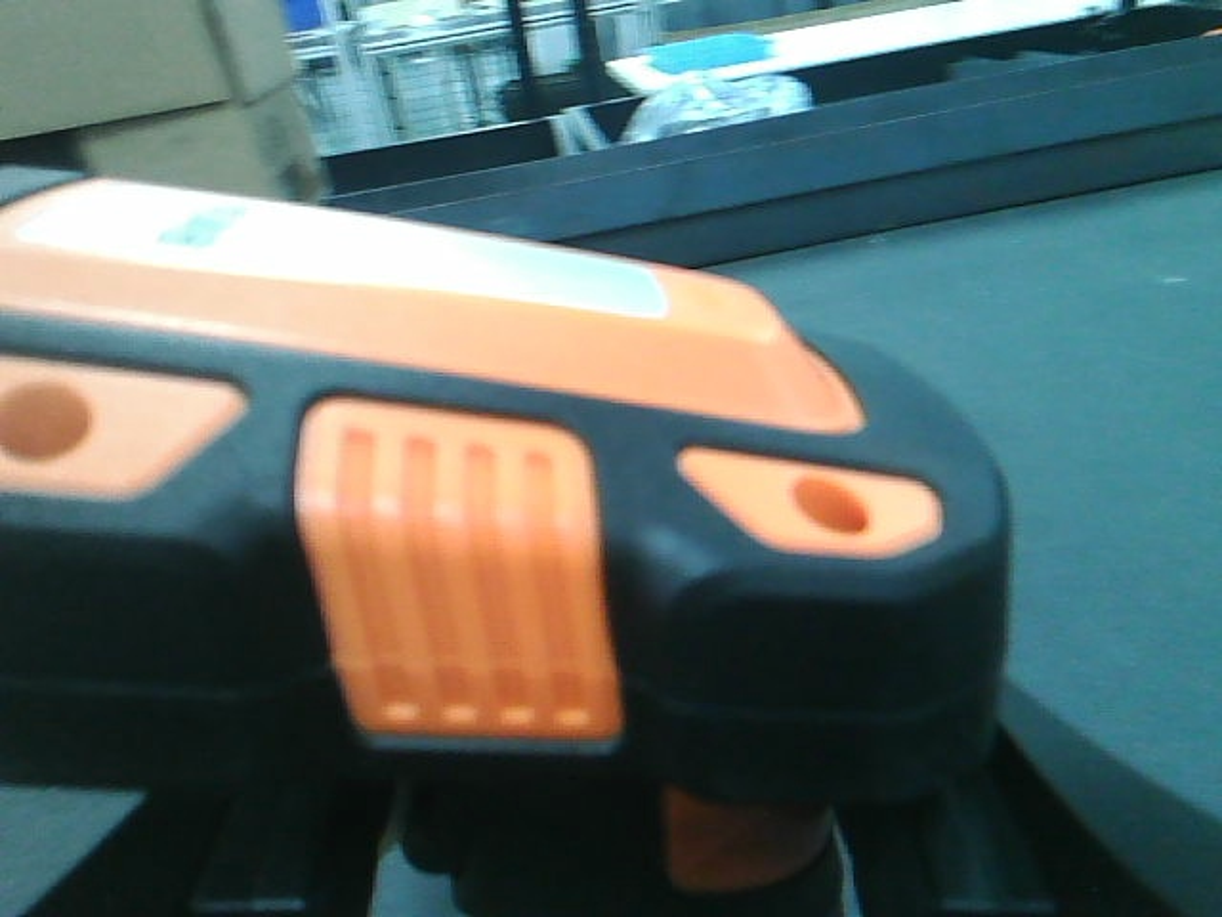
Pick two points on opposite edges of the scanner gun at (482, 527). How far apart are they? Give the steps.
Real size ≈ 6.6 cm
Endpoints: (424, 862), (532, 245)
Size in pixels = √((532 - 424)² + (862 - 245)²) = 626 px
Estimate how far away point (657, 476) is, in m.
0.066
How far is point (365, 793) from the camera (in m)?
0.092
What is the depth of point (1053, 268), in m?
0.637
